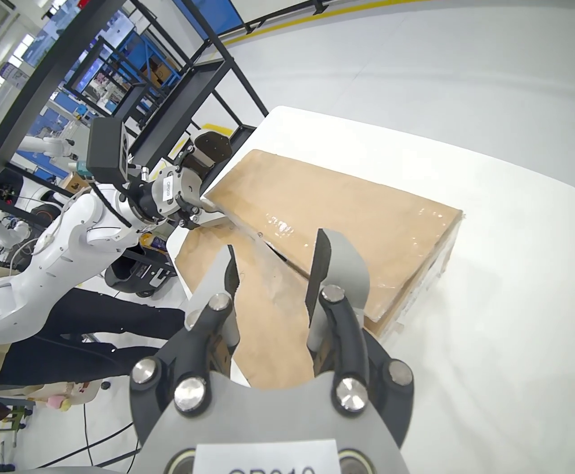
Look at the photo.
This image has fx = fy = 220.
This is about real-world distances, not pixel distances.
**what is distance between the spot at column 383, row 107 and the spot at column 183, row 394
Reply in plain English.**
About 5.2 ft.

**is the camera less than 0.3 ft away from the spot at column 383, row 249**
No.

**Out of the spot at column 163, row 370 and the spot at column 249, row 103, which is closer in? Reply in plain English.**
The spot at column 163, row 370 is in front.

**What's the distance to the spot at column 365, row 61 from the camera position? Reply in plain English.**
4.8 ft from the camera.

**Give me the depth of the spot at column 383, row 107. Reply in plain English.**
4.0 ft from the camera.

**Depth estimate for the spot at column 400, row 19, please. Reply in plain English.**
It's about 4.8 ft away.

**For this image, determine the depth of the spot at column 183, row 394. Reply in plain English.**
It's roughly 0.2 ft from the lens.

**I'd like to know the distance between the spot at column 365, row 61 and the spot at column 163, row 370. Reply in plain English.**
approx 6.7 ft

